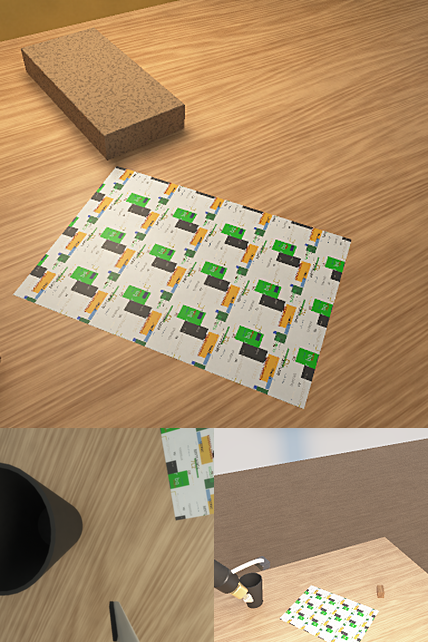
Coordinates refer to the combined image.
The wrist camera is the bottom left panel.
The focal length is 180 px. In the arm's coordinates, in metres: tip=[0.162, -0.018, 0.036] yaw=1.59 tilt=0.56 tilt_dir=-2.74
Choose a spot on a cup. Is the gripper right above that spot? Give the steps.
Cup: at (5, 528)
Spot straight below the gripper: (86, 565)
Error right in the picture ≈ -0.069 m
Error up in the picture ≈ 0.048 m
Picture right, in the arm's axes = (cos(yaw), sin(yaw)) = (cos(1.59), sin(1.59)) = (-0.019, 1.000)
Picture up, in the arm's axes = (-sin(yaw), cos(yaw)) = (-1.000, -0.019)
Move = error right · picture right + error up · picture up = -0.069 · (-0.019, 1.000) + 0.048 · (-1.000, -0.019) = (-0.047, -0.070) m
Target = tip + move = (0.162, -0.018) + (-0.047, -0.070) = (0.115, -0.088) m
Distance to move = √((-0.047)² + (-0.070)²) = 0.084 m
Lined up (within 0.02 m)? 0.084 ≥ 0.02, so no
